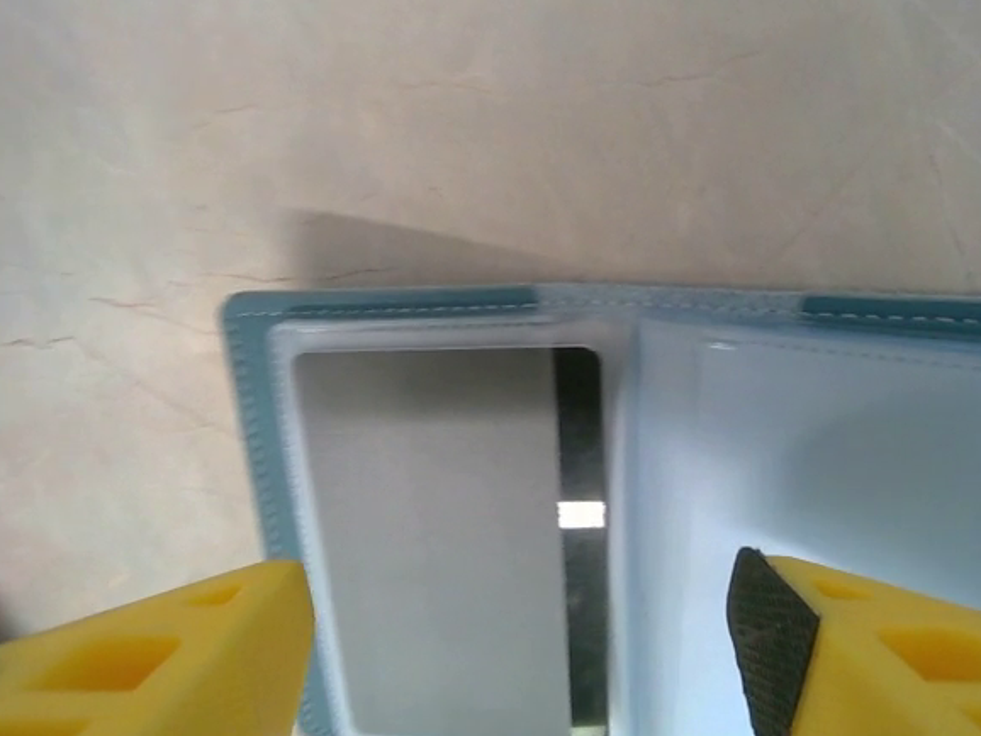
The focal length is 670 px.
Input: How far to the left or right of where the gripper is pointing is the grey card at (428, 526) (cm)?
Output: Left by 2 centimeters
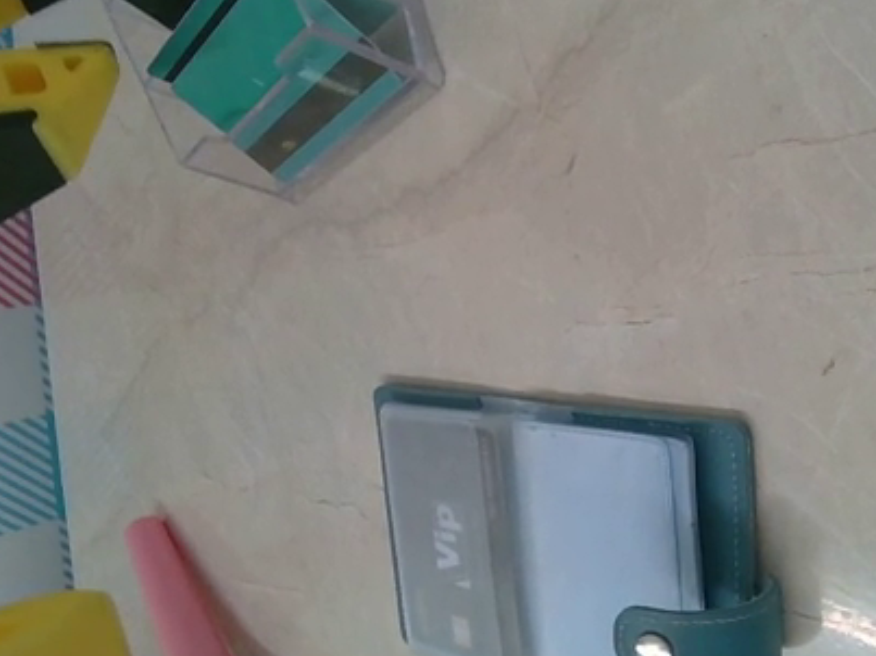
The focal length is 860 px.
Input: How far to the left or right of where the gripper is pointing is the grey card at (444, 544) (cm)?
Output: Left by 3 centimeters
